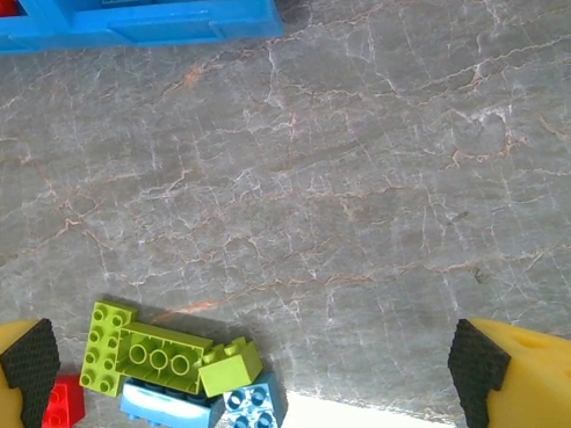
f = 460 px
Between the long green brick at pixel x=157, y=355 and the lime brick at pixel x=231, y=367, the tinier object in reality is the lime brick.
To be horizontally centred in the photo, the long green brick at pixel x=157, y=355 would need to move right.
